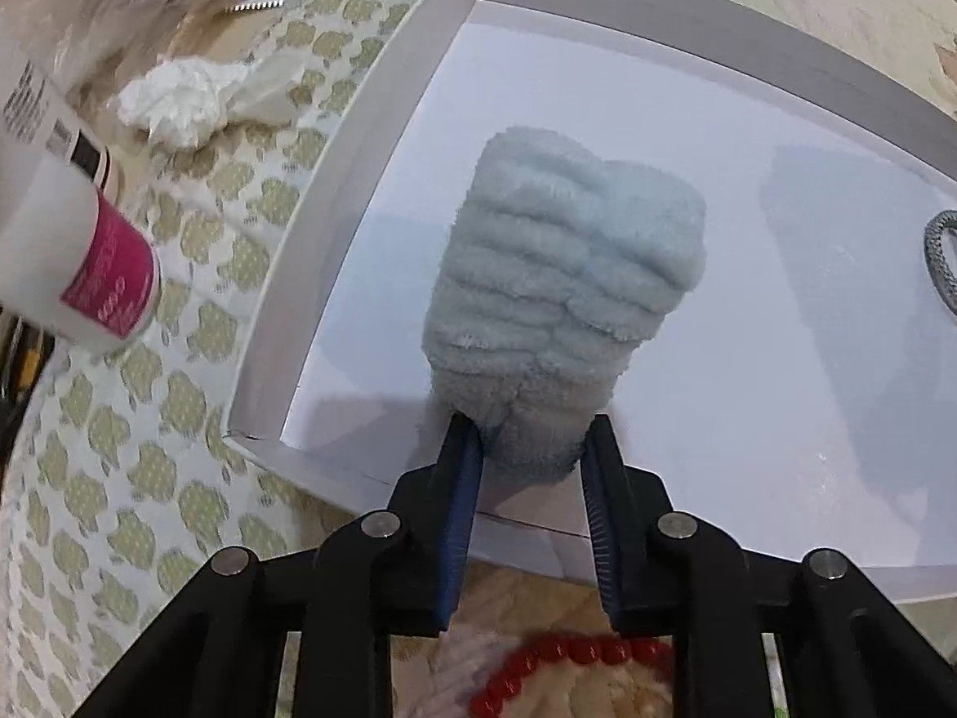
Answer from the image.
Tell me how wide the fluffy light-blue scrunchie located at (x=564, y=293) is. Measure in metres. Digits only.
0.041
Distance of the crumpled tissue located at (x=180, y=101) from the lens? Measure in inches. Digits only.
5.4
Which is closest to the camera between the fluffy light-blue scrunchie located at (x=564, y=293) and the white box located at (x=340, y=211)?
fluffy light-blue scrunchie
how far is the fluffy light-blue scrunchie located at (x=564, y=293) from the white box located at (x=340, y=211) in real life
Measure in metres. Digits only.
0.086
